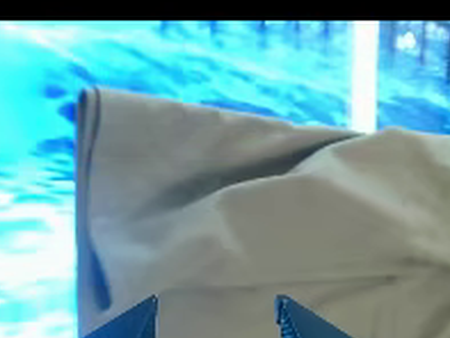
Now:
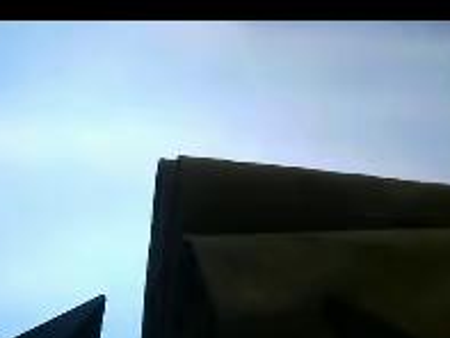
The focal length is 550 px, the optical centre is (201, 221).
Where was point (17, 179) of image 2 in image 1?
out of view
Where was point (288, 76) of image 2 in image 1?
[129, 38]
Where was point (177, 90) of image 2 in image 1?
[56, 39]
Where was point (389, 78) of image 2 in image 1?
[189, 47]
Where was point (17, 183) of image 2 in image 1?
out of view
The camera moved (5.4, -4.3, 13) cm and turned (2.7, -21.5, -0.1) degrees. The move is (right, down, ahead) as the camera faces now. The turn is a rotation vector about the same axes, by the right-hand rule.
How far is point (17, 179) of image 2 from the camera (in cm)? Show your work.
Match in image 1: out of view, so can't triangulate
Depth by eye: about 22.7 cm
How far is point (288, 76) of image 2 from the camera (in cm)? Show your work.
Match in image 1: (129, 38)
Lens distortion: small
Without the rotation = (129, 38) rotated by (-2.7, 21.5, 0.1) degrees = (338, 63)
Parallax in x = 338 - 288 = 50 px
Pixels from centre = 338 - 201 = 137 px
Depth = (focal length * move right - pixels from centre * move ahead) / parallax = (550 * 5.4 - 137 * 13) / 50 = (2970 - 1781) / 50 = 1189 / 50 = 23.8 cm
